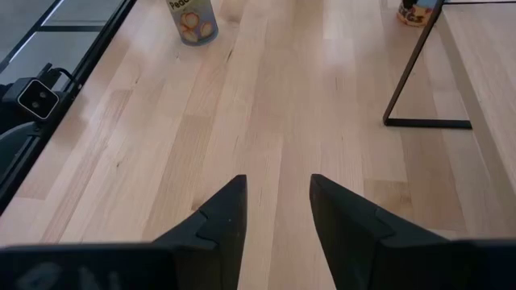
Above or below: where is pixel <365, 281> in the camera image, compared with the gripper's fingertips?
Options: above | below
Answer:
below
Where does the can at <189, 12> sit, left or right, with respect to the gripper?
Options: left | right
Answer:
left
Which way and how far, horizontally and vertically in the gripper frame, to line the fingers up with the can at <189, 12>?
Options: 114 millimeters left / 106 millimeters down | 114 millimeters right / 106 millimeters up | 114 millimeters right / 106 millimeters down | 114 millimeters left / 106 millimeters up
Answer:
114 millimeters left / 106 millimeters up
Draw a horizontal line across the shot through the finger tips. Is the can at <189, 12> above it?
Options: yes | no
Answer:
yes
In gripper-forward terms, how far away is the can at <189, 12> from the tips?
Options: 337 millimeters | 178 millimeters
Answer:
337 millimeters
